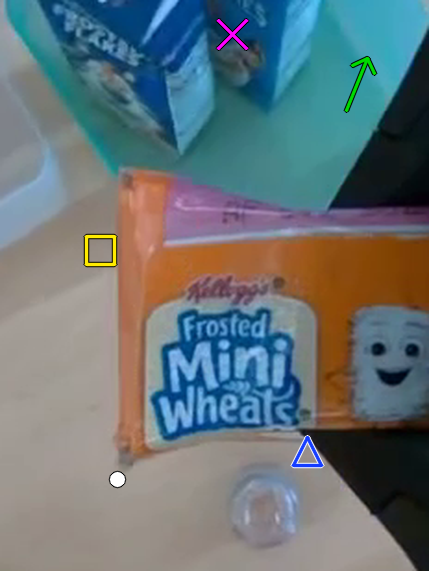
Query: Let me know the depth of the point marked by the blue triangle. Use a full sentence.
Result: In camera coordinates, the point marked by the blue triangle has a depth of 36.2cm.
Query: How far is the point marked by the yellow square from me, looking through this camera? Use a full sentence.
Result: The depth of the point marked by the yellow square is 39.0cm.
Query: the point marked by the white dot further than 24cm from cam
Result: yes
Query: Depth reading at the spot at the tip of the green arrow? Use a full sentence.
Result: The distance between the lens and the spot at the tip of the green arrow is 40.4cm.
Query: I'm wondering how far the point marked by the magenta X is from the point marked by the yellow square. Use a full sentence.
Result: Going straight from the point marked by the yellow square to the point marked by the magenta X covers 14.4cm.
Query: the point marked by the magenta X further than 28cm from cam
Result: yes
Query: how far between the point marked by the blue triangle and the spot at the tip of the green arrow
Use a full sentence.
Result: Measured point to point, the point marked by the blue triangle and the spot at the tip of the green arrow are 24.9cm apart.
